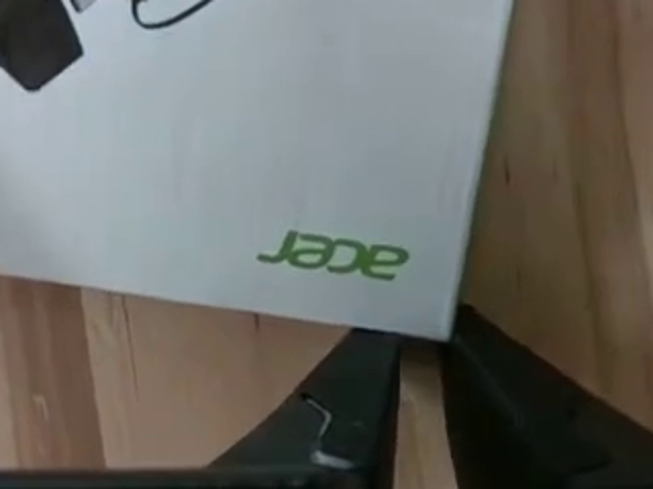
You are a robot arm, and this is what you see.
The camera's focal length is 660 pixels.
How far do you reckon the point at <239, 435> is from the point at <378, 282>?
a. 0.042 m
b. 0.085 m
c. 0.174 m

a. 0.042 m

am i right that the point at <209, 117> is further from camera than the point at <23, 455>
a. Yes
b. No

b. No

How far away does the point at <239, 435> sit from the point where this was shot?
a. 0.224 m
b. 0.115 m
c. 0.436 m

b. 0.115 m

Along the viewing direction, how far away is the point at <403, 280>?
a. 0.092 m
b. 0.169 m

a. 0.092 m

Estimate the camera's range to the point at <21, 153>.
a. 0.046 m
b. 0.021 m
c. 0.098 m

c. 0.098 m

Checking: how far is the point at <378, 282> from my camera right now?
a. 0.176 m
b. 0.334 m
c. 0.092 m

c. 0.092 m

depth from camera for the point at <33, 129>
a. 0.045 m
b. 0.097 m

b. 0.097 m

Estimate the true distance between the point at <33, 129> and the point at <21, 153>. [m]

0.004 m.

